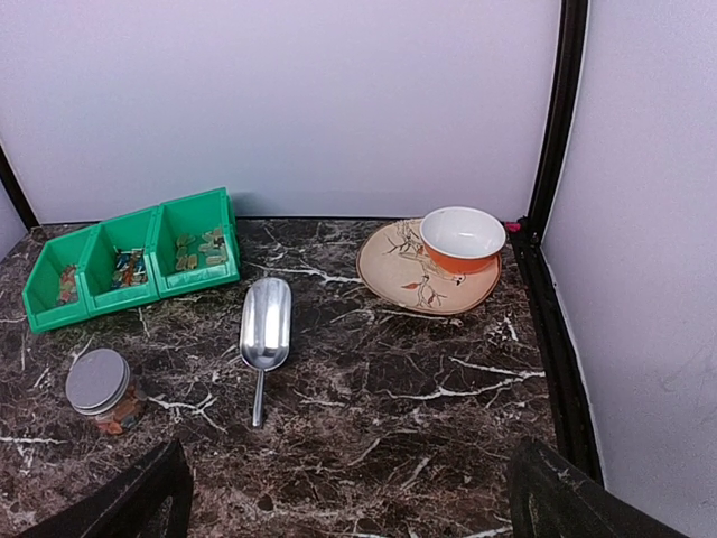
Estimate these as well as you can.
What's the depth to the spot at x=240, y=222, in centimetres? 67.3 centimetres.
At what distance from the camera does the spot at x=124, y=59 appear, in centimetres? 51.9 centimetres.
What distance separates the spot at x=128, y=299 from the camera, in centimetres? 49.0 centimetres.
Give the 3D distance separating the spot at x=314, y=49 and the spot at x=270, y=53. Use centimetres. 6.8 centimetres.
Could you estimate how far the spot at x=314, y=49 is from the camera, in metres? 0.499 metres.
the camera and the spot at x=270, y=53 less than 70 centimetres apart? Yes.
